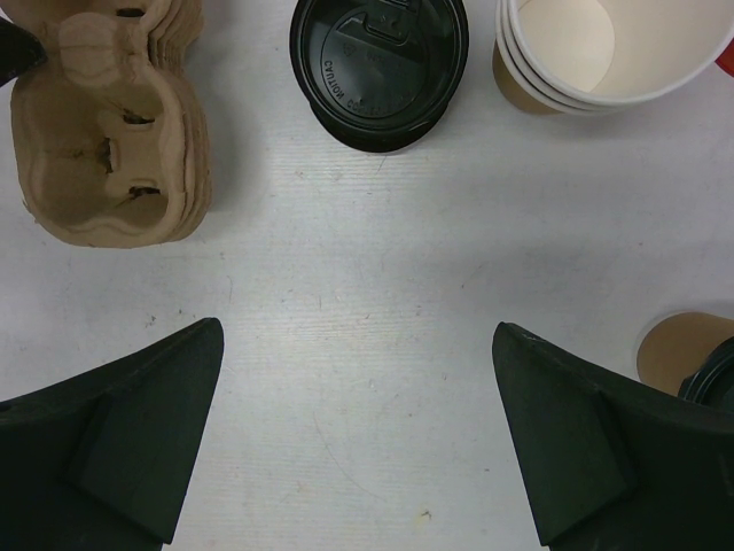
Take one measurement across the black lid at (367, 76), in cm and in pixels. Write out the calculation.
True span ≈ 8.8 cm
Opposite edges: (296, 76), (461, 76)
Apparent span = 461 − 296 = 165 px
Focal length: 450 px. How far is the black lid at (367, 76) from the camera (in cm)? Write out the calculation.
Distance = focal length × true span ÷ apparent span = 450 × 8.8 ÷ 165 = 24.0 cm
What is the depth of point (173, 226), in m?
0.257
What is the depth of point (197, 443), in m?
0.129
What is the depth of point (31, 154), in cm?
25.9
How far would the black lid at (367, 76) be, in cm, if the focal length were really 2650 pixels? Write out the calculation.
Distance = focal length × true span ÷ apparent span = 2650 × 8.8 ÷ 165 = 141.3 cm
